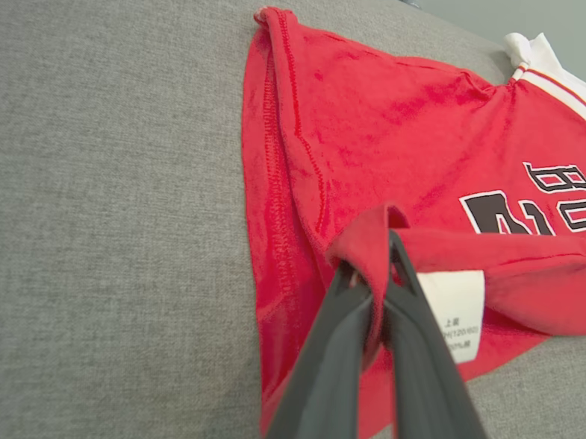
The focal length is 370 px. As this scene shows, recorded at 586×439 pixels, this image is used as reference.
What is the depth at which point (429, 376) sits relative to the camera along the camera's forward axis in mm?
61

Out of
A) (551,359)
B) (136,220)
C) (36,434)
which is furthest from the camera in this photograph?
(551,359)

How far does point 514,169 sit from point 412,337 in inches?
9.05

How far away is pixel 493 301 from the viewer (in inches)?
6.72

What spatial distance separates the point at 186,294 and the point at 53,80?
112 millimetres

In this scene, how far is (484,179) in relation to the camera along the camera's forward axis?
0.23 m

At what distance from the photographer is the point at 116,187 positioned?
0.16 m

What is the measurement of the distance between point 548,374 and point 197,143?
22.6 cm

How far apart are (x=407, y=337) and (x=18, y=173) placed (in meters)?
0.16

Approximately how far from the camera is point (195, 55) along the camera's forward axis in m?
0.21

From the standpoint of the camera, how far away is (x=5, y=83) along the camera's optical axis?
0.553ft

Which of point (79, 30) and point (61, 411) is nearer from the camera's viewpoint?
point (61, 411)

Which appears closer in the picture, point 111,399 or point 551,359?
point 111,399

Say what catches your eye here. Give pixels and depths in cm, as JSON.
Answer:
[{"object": "garment", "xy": [404, 137], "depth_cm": 22.2}]

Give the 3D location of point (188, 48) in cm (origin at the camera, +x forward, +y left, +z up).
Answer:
(20.8, 5.5, 9.3)

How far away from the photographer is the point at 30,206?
0.490 feet

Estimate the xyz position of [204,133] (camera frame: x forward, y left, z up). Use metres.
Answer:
(0.185, 0.041, 0.042)

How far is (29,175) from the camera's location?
0.15 metres
